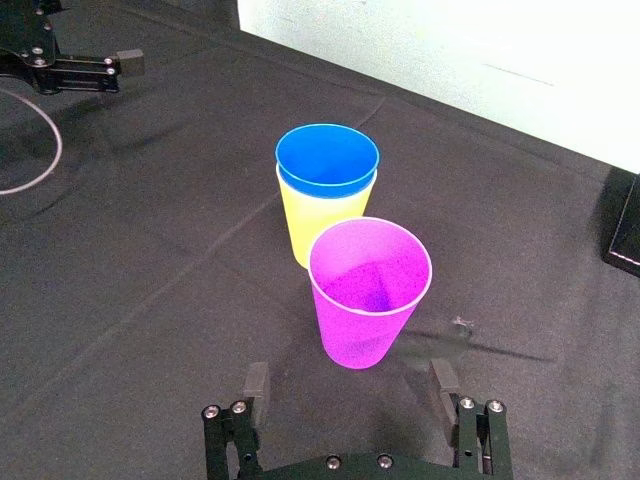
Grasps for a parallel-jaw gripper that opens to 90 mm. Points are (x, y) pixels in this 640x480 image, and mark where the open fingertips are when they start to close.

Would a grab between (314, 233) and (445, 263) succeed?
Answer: No

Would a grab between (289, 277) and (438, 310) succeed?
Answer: Yes

